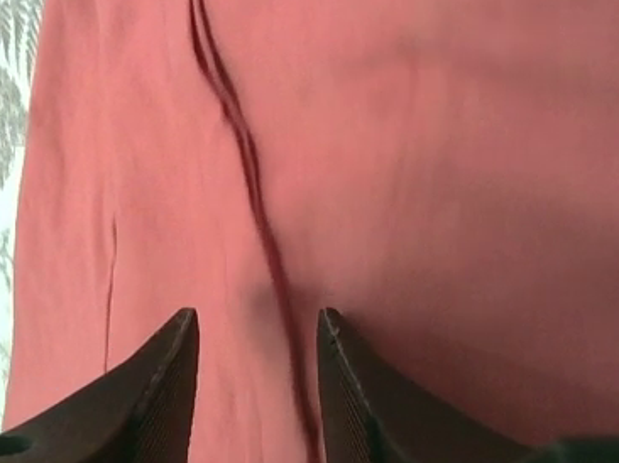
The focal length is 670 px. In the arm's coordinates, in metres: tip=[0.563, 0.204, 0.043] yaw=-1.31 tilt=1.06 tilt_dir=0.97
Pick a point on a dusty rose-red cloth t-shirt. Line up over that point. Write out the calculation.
Dusty rose-red cloth t-shirt: at (443, 83)
Spot straight below the gripper: (312, 308)
Offset right in the picture ≈ 0.034 m
Offset up in the picture ≈ 0.052 m
Picture right, in the arm's axes = (cos(yaw), sin(yaw)) = (cos(-1.31), sin(-1.31)) = (0.258, -0.966)
Picture up, in the arm's axes = (-sin(yaw), cos(yaw)) = (0.966, 0.258)
Move = offset right × picture right + offset up × picture up = 0.034 × (0.258, -0.966) + 0.052 × (0.966, 0.258) = (0.059, -0.019) m
New position = tip + move = (0.563, 0.204) + (0.059, -0.019) = (0.622, 0.185) m
Distance to move = √(0.059² + (-0.019)²) = 0.062 m
Lined up to begin with (within 0.02 m)? 0.062 ≥ 0.02, so no
